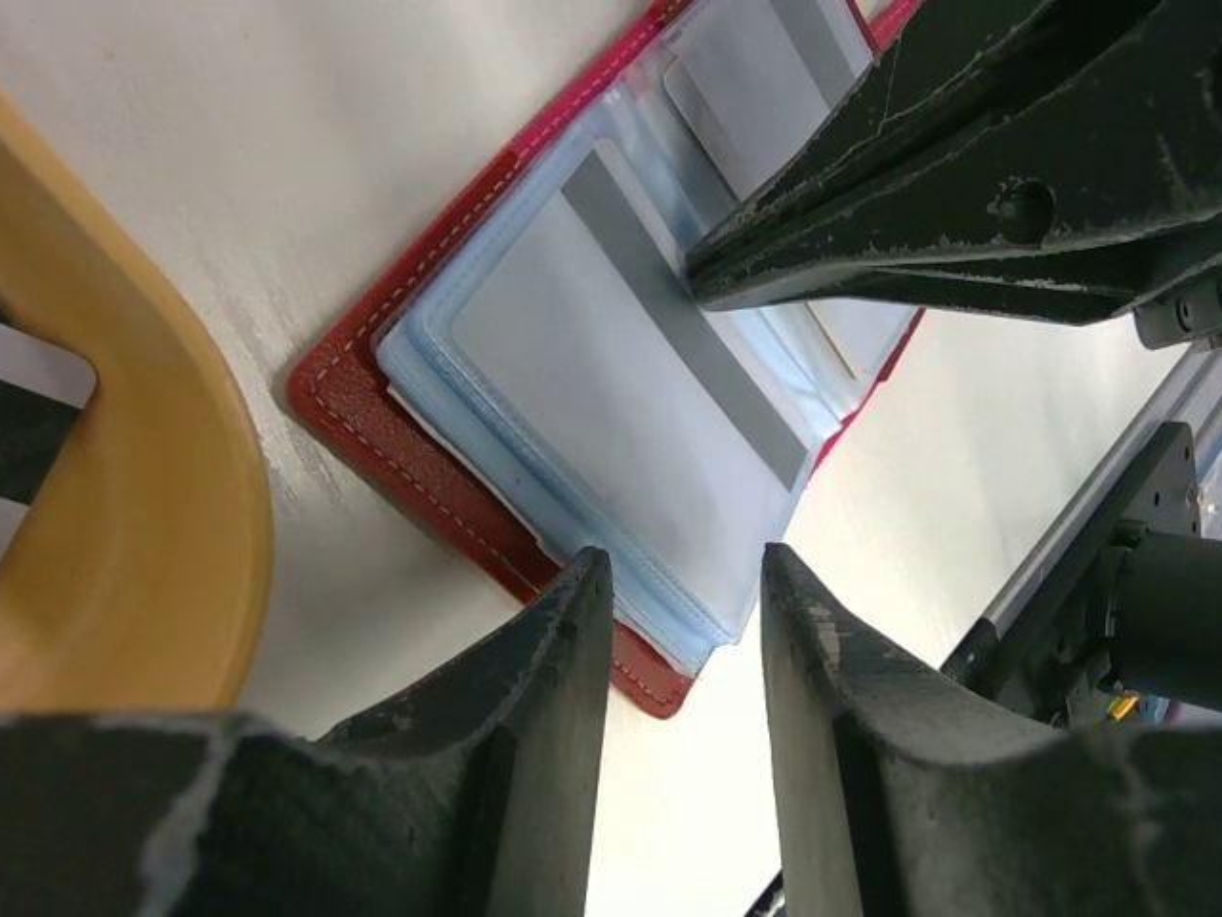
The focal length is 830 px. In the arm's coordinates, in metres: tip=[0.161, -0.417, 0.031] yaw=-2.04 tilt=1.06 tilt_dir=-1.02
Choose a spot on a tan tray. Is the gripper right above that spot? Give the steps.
Tan tray: at (123, 606)
Going straight down, the gripper lands at: (641, 556)
Error right in the picture ≈ -0.084 m
Error up in the picture ≈ 0.004 m
Picture right, in the arm's axes = (cos(yaw), sin(yaw)) = (cos(-2.04), sin(-2.04)) = (-0.452, -0.892)
Picture up, in the arm's axes = (-sin(yaw), cos(yaw)) = (0.892, -0.452)
Move = error right × picture right + error up × picture up = -0.084 × (-0.452, -0.892) + 0.004 × (0.892, -0.452) = (0.042, 0.073) m
New position = tip + move = (0.161, -0.417) + (0.042, 0.073) = (0.203, -0.344) m
Distance to move = √(0.042² + 0.073²) = 0.084 m
Lined up (within 0.02 m)? 0.084 ≥ 0.02, so no
